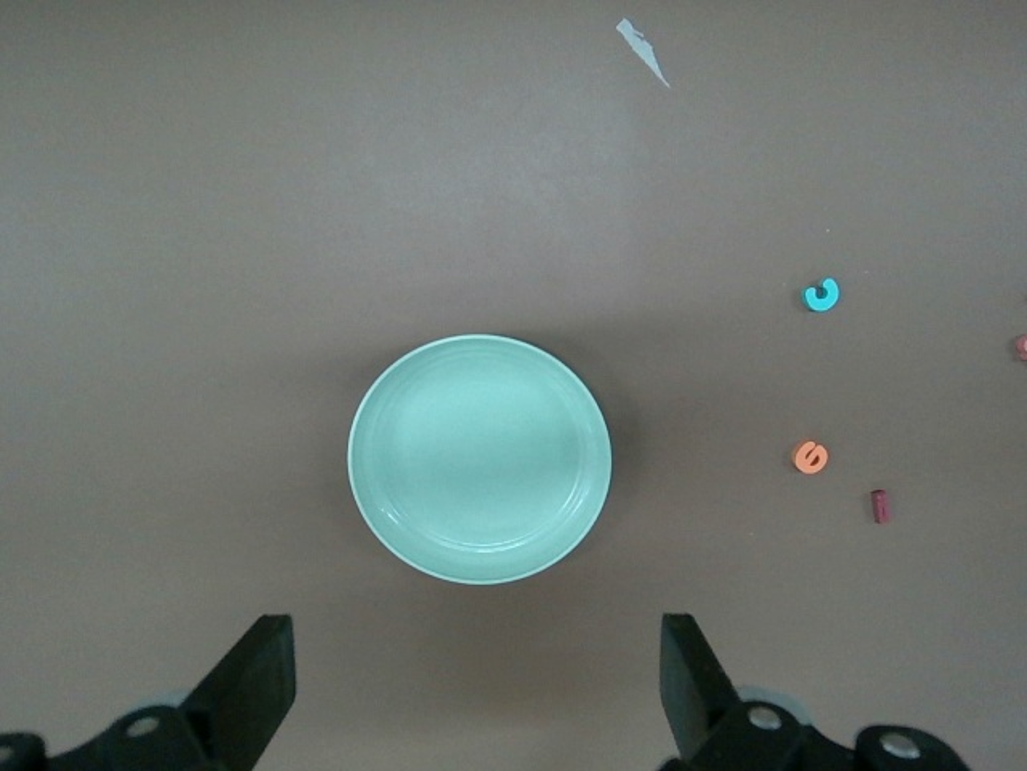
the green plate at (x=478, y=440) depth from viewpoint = 0.485 meters.
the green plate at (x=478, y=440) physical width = 0.196 meters.
